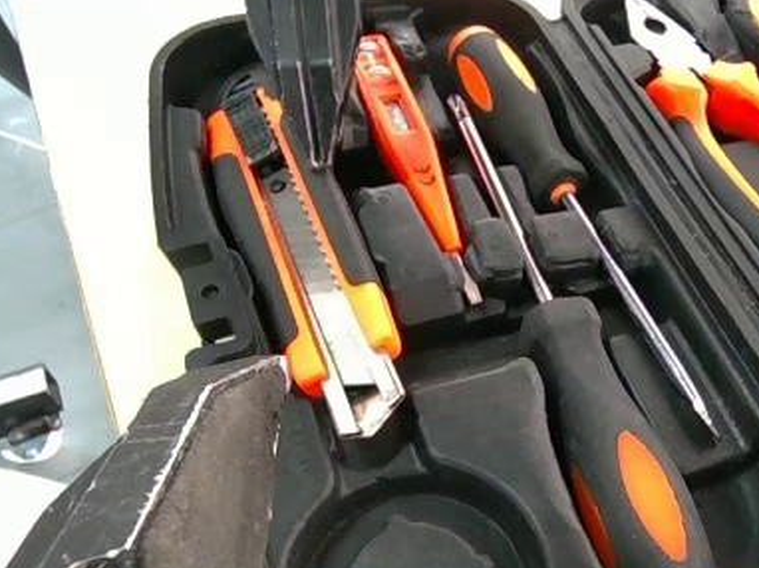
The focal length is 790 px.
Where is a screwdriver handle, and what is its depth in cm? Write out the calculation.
Position in the image: (511, 114)
Edge pixels: (483, 131), (543, 98)
Apparent size = √((543 − 483)² + (131 − 98)²) = 68 px
Physical size ≈ 2.3 cm
Distance = focal length × physical size ÷ apparent size = 790 × 2.3 ÷ 68 = 26.7 cm
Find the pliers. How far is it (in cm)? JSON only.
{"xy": [700, 90], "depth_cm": 27.0}
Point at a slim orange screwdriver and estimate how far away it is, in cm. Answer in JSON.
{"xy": [400, 130], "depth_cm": 25.6}
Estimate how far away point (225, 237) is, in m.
0.230
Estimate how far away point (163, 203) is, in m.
0.223
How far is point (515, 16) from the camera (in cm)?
29.3
